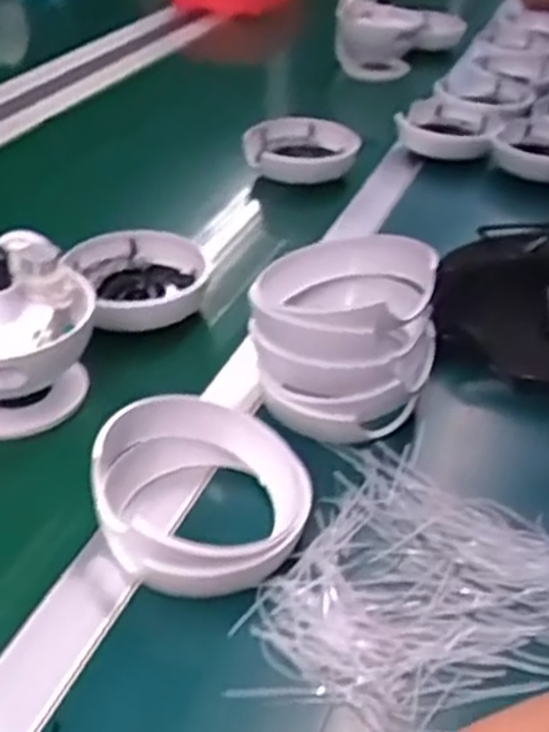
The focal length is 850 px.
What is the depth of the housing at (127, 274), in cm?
68.8
